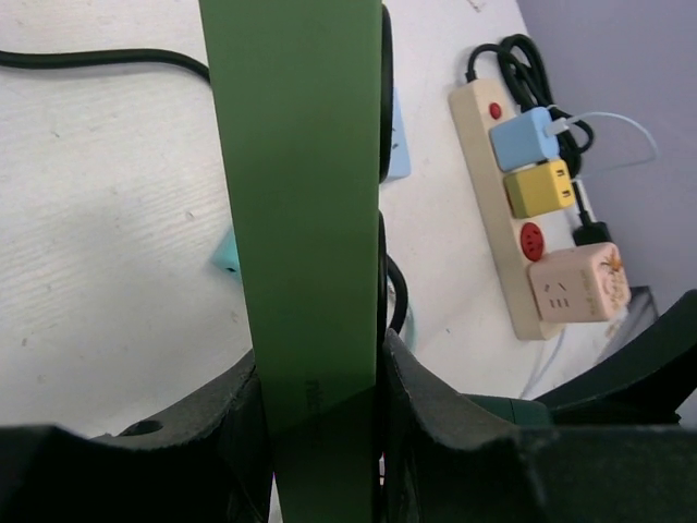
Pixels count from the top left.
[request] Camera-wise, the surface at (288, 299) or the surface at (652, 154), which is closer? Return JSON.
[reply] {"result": "surface at (288, 299)"}
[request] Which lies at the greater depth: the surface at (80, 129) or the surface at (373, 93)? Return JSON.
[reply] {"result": "surface at (80, 129)"}
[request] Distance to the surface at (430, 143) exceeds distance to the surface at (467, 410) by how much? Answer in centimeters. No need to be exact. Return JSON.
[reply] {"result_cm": 29}
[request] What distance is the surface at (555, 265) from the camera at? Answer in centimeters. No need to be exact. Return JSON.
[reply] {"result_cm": 36}
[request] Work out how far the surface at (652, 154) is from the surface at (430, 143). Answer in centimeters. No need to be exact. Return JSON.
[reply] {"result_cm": 33}
